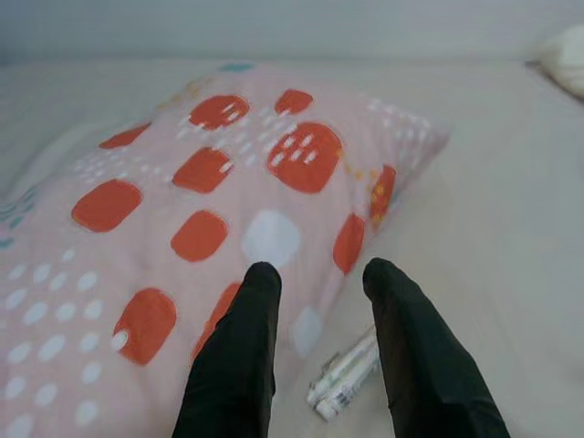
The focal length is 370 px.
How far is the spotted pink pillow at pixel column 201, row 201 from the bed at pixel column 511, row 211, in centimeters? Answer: Approximately 42.5 centimeters
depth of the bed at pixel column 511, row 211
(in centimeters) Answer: Approximately 50.8 centimeters
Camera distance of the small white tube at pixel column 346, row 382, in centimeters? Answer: Approximately 34.5 centimeters
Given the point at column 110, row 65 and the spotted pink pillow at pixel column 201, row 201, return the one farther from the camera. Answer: The point at column 110, row 65
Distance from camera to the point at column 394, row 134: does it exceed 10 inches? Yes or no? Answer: Yes
